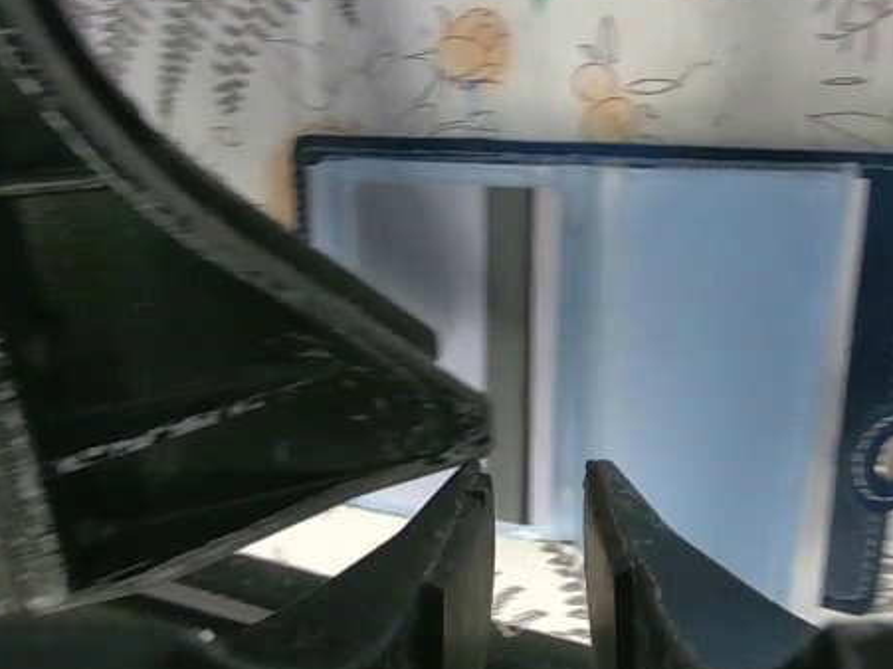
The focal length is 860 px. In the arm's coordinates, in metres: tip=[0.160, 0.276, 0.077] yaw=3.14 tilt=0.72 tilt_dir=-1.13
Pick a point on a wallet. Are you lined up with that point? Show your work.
Wallet: pixel (660, 291)
Where the gripper would land if lowered vertically: (627, 397)
Error right in the image: about 0.007 m
Error up in the image: about 0.026 m
Image right, in the arm's axes = (cos(yaw), sin(yaw)) = (cos(3.14), sin(3.14)) = (-1.000, 0.002)
Image up, in the arm's axes = (-sin(yaw), cos(yaw)) = (-0.002, -1.000)
Move = error right * image right + error up * image up = 0.007 * (-1.000, 0.002) + 0.026 * (-0.002, -1.000) = (-0.007, -0.026) m
Goal = tip + move = (0.160, 0.276) + (-0.007, -0.026) = (0.153, 0.250) m
Distance to move = sqrt((-0.007)^2 + (-0.026)^2) = 0.027 m
Lined up (within 0.02 m)? 0.027 >= 0.02, so no
